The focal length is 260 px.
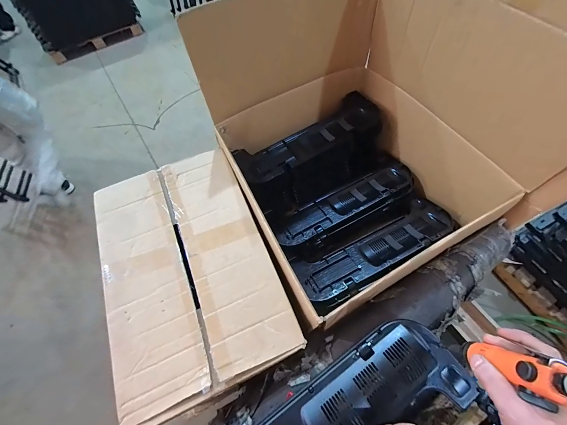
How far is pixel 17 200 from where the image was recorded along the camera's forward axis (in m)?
1.613

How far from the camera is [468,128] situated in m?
0.635

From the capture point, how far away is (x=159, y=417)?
0.440 metres

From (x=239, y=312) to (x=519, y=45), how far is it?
2.372 ft

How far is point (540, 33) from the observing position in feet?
1.421

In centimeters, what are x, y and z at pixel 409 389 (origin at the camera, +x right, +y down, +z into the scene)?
(21.1, 29.7, 43.2)

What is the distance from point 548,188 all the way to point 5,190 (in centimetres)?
241.8

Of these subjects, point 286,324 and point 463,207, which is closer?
point 286,324

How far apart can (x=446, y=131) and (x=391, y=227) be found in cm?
29.3

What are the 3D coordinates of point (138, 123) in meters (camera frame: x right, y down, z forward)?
(-1.092, -0.668, 1.937)

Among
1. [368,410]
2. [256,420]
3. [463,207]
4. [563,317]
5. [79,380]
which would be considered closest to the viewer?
[368,410]

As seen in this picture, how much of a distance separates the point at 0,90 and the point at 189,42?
1.379 meters

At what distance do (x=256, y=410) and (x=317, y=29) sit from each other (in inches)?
34.53

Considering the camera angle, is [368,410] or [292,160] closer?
[368,410]

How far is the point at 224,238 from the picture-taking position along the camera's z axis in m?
0.590

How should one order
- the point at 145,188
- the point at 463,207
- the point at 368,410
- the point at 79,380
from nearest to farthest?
the point at 368,410 → the point at 145,188 → the point at 463,207 → the point at 79,380

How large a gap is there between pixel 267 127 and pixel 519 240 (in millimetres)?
1287

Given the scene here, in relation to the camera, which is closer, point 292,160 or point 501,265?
point 292,160

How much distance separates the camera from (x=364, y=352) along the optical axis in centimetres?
46.5

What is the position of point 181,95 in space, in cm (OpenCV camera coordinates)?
(-84.1, -97.0, 212.9)

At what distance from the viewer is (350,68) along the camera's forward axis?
2.645 ft

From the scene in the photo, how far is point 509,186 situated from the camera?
0.591 m

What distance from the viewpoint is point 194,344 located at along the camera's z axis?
0.493m
